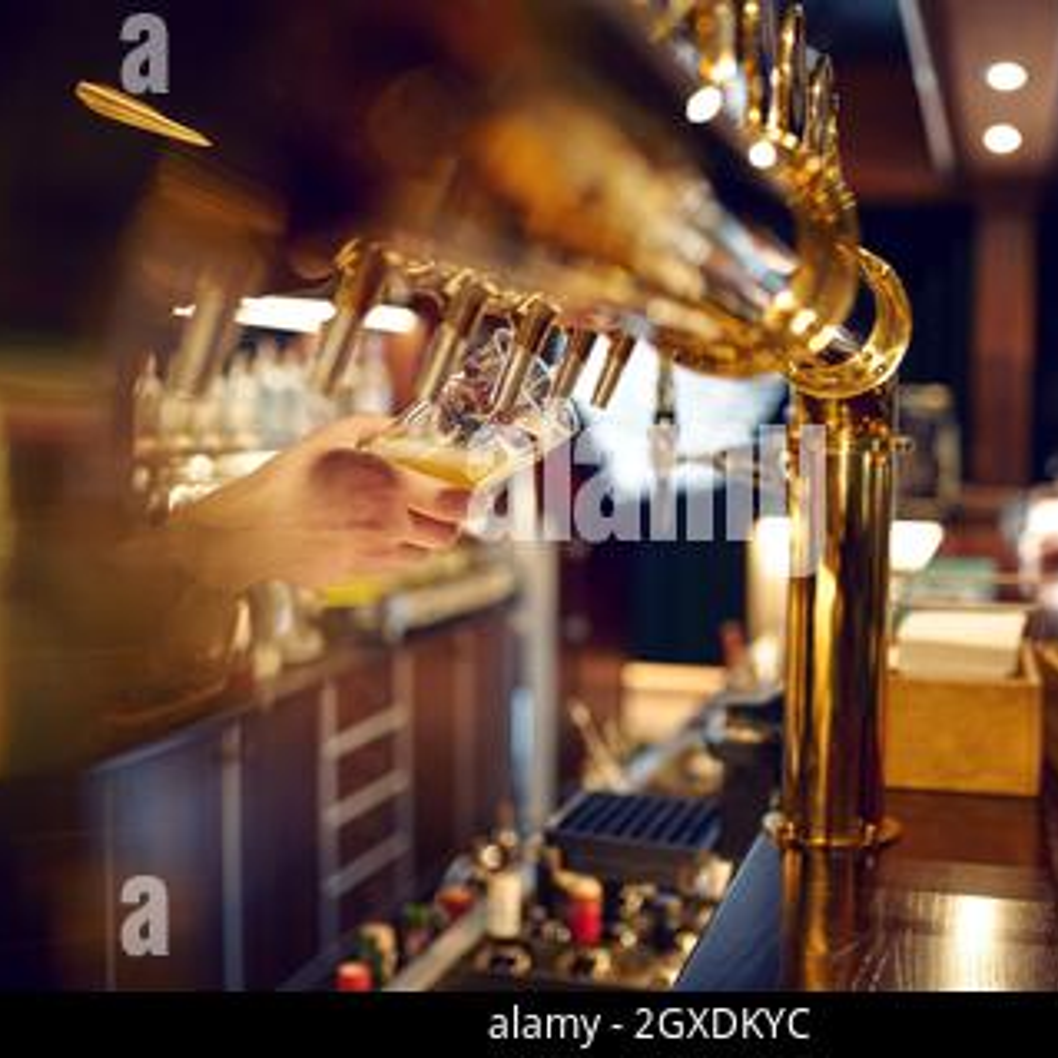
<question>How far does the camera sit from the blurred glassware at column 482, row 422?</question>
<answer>145 cm.</answer>
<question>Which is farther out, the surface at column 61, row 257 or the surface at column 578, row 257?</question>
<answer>The surface at column 61, row 257.</answer>
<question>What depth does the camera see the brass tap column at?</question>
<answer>151 cm.</answer>
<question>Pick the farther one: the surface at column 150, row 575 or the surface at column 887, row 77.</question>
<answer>The surface at column 887, row 77.</answer>
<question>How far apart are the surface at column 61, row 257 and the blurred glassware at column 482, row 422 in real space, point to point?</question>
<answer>30 cm.</answer>
